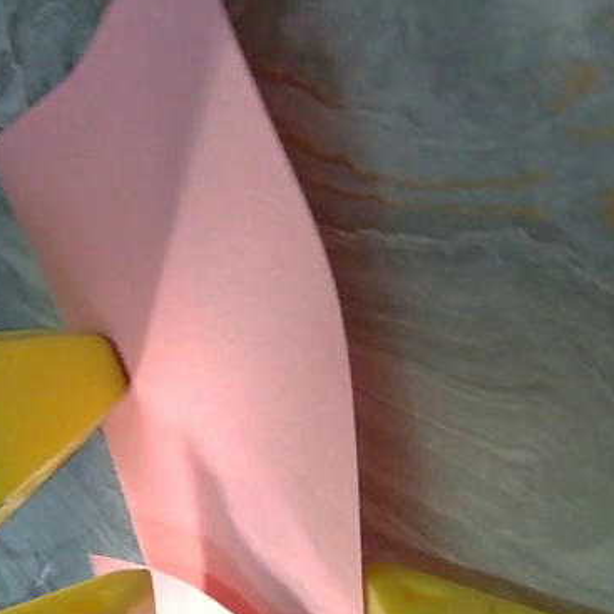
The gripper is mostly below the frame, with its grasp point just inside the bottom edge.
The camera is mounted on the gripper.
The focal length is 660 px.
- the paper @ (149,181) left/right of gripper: left
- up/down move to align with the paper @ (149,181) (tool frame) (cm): up 5
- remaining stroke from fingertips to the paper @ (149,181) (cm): 4
